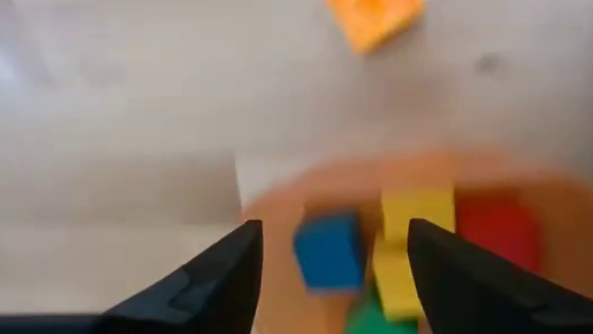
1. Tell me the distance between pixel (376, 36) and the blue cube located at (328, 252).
9.9 centimetres
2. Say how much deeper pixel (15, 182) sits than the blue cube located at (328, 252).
9.3 centimetres
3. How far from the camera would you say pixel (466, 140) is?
17.6 centimetres
